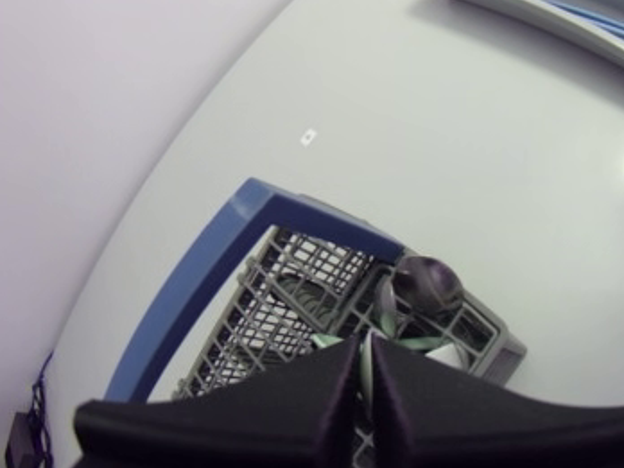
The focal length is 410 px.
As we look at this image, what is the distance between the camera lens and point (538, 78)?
0.296 meters

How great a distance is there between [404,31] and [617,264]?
1.088 feet

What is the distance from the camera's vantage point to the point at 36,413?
703mm

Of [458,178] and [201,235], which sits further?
[458,178]

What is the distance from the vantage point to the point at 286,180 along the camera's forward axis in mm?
435

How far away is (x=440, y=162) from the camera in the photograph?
33.0cm

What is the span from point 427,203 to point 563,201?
4.40 inches

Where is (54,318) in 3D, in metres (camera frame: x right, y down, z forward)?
(-0.528, 0.165, 0.694)

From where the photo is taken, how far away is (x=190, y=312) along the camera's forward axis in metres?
0.128

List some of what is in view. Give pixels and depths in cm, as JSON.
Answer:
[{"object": "basket", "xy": [262, 305], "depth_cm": 23.3}]

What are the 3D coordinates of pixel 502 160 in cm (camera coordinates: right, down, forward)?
(15.1, -6.0, 29.5)

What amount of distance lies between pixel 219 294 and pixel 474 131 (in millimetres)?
311

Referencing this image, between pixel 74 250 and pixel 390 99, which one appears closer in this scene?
pixel 390 99

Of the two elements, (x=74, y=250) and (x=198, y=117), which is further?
(x=74, y=250)

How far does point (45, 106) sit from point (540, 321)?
0.655 m

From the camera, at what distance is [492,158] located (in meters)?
0.301

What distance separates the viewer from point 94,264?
68.5cm

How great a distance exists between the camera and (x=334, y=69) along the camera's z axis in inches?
17.80
